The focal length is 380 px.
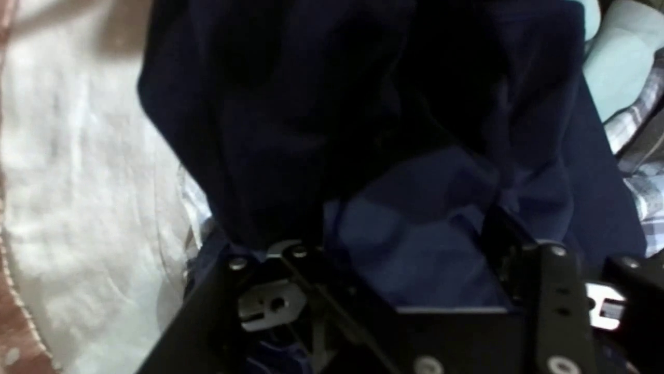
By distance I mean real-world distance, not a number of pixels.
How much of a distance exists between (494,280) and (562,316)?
0.185 feet

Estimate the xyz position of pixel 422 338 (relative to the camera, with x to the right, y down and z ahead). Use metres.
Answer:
(0.018, 0.030, 0.076)

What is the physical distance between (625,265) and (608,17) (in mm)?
165

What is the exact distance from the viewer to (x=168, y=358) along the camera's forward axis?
7.9 cm

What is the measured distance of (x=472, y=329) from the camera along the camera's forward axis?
0.295ft

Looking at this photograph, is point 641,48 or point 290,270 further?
point 641,48

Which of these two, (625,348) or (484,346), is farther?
(625,348)

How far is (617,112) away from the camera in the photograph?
223 millimetres

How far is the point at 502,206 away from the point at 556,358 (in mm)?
84

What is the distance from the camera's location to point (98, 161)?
0.679ft

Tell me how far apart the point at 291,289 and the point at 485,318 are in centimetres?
5.4

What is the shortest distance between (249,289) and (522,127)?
12.5 centimetres

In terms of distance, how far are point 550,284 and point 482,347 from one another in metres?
0.028

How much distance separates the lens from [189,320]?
0.090 metres

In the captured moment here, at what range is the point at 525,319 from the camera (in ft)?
0.297

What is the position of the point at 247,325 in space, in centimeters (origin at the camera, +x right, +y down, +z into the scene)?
(-2.6, 4.1, 11.3)

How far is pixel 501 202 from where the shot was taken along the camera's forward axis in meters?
0.148

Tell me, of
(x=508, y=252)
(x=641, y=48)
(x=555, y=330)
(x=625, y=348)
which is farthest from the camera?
(x=641, y=48)

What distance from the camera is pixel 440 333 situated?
0.086 meters

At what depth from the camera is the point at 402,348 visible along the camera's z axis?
0.073 metres

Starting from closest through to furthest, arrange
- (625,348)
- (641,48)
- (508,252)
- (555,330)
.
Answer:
(555,330), (625,348), (508,252), (641,48)

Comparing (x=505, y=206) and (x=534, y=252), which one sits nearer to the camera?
(x=534, y=252)

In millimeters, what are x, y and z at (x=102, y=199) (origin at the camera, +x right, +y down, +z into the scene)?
(-128, 6, 209)
